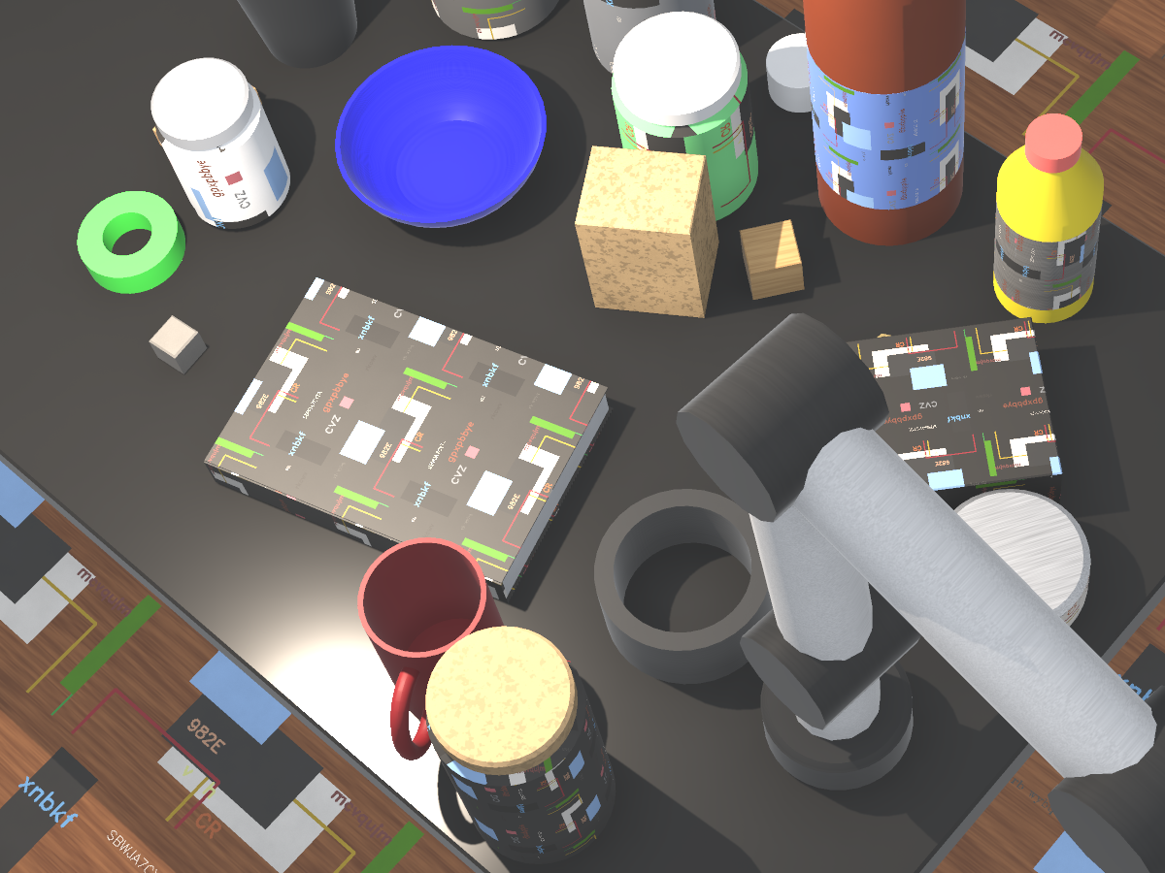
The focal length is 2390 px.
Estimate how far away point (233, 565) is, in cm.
139.9
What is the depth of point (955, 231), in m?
1.440
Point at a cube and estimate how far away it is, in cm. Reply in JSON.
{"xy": [772, 259], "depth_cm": 141.1}
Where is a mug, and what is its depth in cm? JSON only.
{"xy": [420, 617], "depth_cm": 134.5}
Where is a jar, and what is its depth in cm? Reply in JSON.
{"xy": [520, 744], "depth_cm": 116.2}
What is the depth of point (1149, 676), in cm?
205.2
